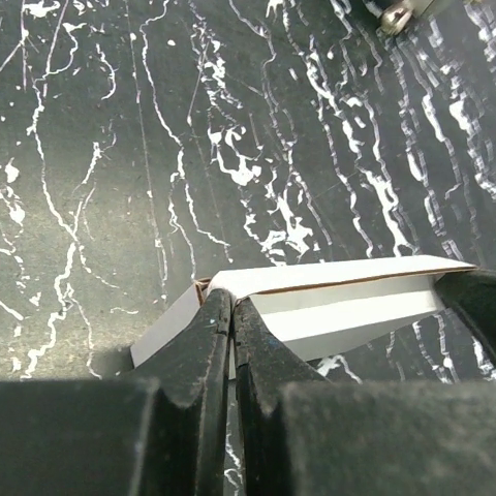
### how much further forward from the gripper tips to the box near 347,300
~1.8 cm

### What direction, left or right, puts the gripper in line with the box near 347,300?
Right

